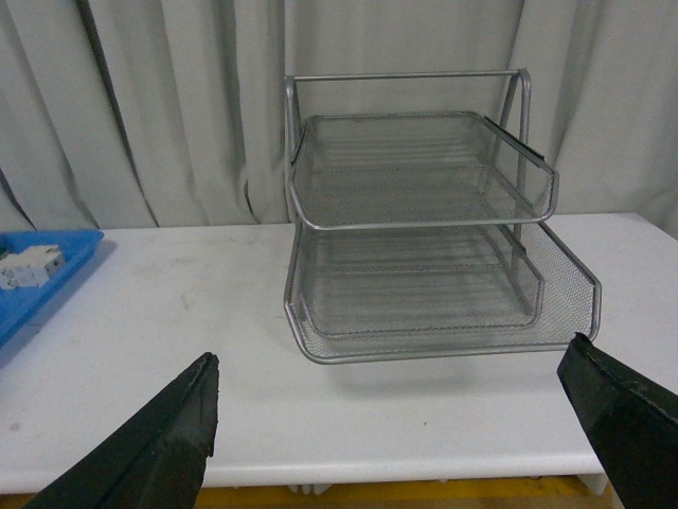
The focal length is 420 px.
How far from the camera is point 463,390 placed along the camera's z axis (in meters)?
0.426

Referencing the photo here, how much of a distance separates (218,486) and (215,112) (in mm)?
512

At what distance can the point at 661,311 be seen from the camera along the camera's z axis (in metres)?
0.525

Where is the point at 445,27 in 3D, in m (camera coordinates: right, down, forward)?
(0.152, -0.334, 0.601)

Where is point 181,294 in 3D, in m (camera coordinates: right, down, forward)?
(-0.222, 0.049, 0.593)

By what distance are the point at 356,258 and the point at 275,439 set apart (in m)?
0.318

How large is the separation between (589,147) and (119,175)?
2.565 feet

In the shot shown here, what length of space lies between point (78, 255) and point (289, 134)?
15.30 inches

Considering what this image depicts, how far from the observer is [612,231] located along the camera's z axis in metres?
0.701

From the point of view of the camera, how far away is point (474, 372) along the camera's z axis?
0.447m

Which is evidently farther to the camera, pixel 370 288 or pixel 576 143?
pixel 576 143

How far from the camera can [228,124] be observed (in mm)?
659

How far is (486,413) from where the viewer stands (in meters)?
0.402

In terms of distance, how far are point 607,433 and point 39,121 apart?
2.657ft

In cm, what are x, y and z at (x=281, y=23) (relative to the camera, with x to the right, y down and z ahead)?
(-8.1, -32.6, 58.0)

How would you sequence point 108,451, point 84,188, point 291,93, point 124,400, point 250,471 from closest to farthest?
1. point 108,451
2. point 250,471
3. point 124,400
4. point 291,93
5. point 84,188

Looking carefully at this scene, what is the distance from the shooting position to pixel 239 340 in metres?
0.506

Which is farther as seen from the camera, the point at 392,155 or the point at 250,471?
the point at 392,155

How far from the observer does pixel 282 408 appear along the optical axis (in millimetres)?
416

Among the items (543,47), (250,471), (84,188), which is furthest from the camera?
(84,188)

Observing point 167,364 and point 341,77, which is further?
point 341,77

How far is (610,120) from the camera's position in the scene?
2.156 ft

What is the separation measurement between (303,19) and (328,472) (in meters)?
0.562
